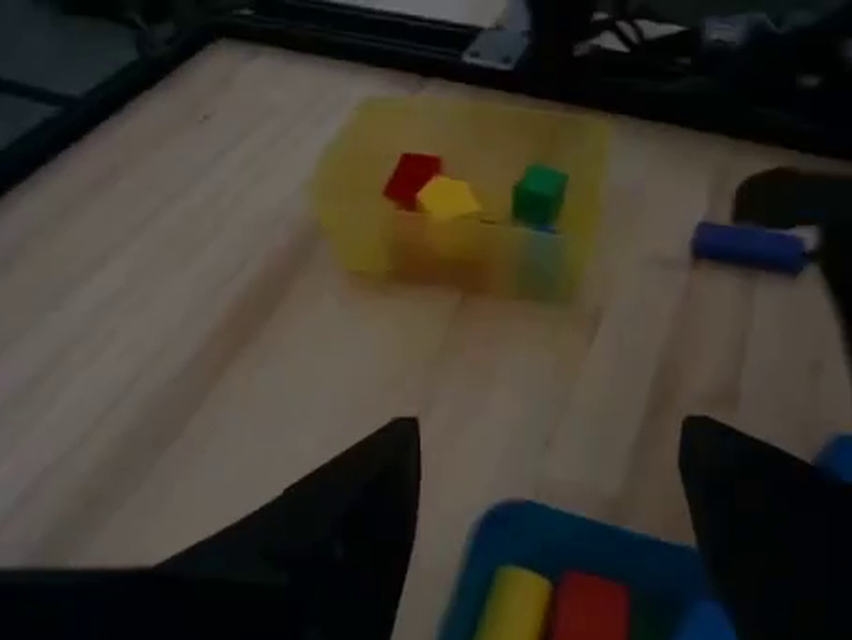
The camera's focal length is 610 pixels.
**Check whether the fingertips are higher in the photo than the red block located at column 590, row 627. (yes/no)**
yes

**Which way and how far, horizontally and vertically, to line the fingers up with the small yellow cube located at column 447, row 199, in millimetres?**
left by 45 millimeters; up by 9 millimeters

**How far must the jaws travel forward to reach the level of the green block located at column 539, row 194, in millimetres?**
336 millimeters

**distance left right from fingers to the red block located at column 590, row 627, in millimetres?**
right by 26 millimeters

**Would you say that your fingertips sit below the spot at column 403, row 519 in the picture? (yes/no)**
no

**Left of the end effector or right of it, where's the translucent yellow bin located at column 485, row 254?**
left

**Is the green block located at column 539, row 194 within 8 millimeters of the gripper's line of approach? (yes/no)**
no

